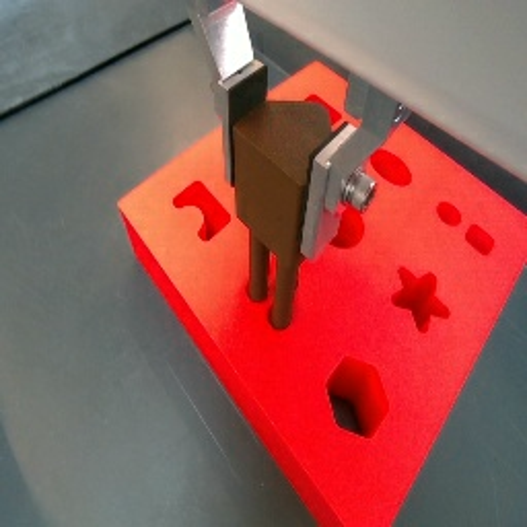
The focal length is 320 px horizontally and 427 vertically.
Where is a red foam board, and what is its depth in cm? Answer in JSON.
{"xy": [392, 322], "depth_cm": 20.3}
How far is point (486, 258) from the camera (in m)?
0.23
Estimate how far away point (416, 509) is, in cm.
20.3
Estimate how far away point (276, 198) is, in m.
0.13
